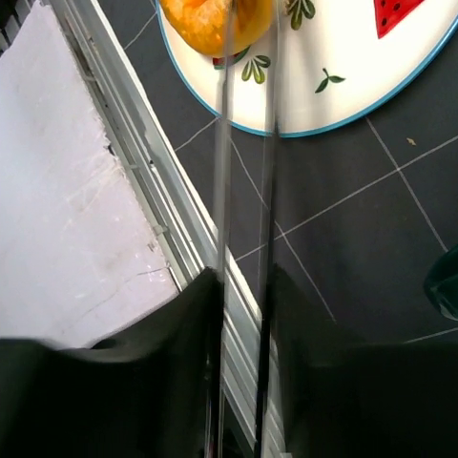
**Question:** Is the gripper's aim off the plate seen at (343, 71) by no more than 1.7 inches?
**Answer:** no

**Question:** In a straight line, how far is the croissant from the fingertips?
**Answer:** approximately 6.3 inches

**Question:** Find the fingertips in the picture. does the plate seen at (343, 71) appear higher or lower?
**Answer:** higher

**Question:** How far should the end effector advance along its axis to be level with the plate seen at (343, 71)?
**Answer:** approximately 5.0 inches

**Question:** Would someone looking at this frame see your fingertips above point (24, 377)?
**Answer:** yes

